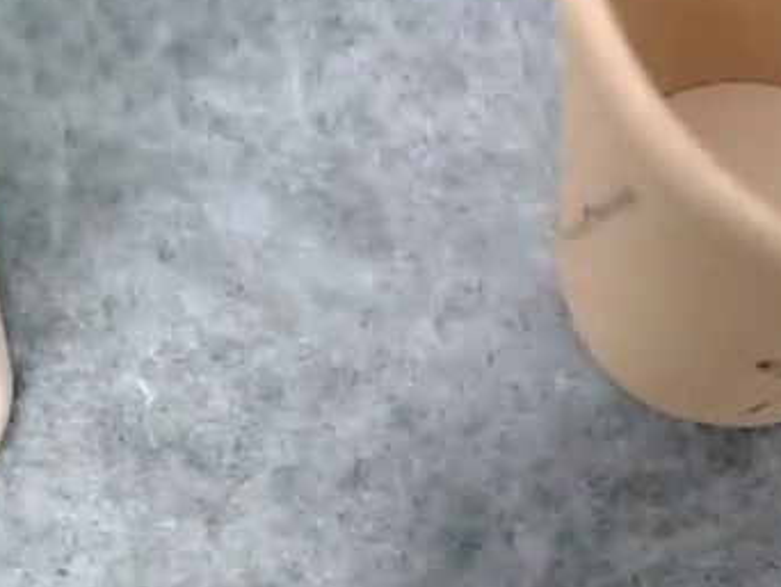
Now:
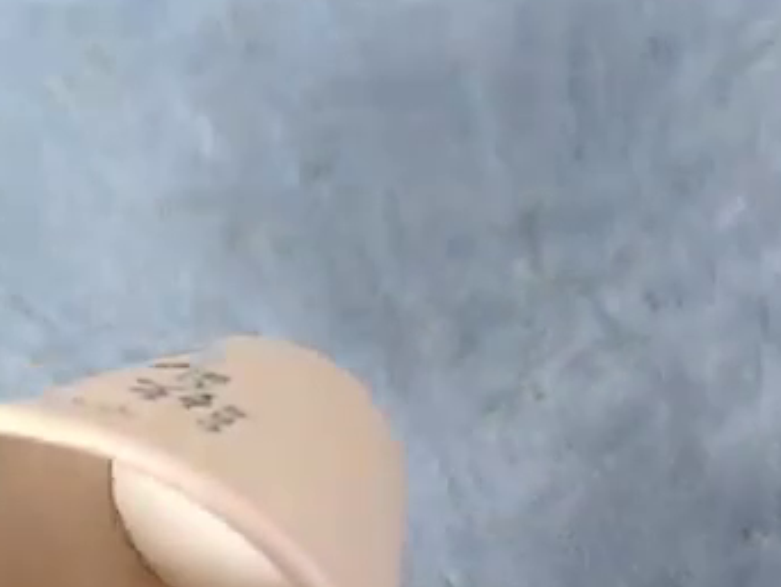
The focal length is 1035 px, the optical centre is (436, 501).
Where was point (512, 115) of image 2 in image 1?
out of view
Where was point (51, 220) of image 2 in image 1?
out of view
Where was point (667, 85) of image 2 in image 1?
out of view
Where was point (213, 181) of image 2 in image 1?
out of view
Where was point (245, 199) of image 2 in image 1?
out of view
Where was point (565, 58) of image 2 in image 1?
out of view
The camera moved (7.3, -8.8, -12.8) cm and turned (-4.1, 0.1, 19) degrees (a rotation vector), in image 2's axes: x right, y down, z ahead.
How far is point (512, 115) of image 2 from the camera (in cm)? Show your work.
Same point in image 1: out of view, so can't triangulate
Depth: about 28.0 cm
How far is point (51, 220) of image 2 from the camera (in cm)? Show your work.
Same point in image 1: out of view, so can't triangulate
Depth: about 28.4 cm
